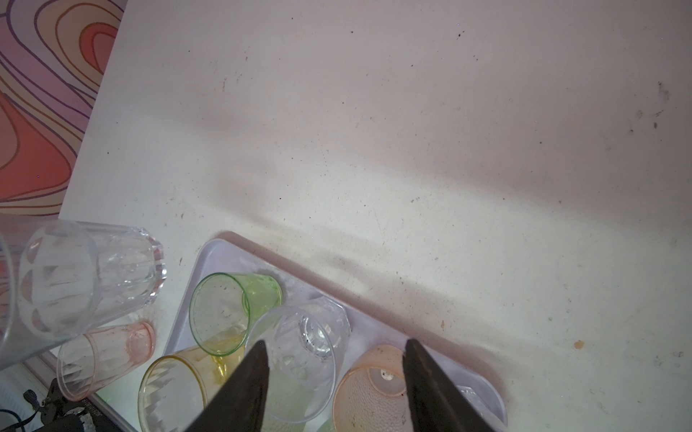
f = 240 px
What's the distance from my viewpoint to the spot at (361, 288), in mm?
279 mm
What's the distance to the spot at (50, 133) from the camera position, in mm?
467 mm
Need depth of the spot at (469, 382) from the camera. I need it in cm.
23 cm
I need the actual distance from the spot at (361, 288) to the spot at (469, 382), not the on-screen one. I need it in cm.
13 cm
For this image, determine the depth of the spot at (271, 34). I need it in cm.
37 cm
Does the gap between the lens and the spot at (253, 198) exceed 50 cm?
no
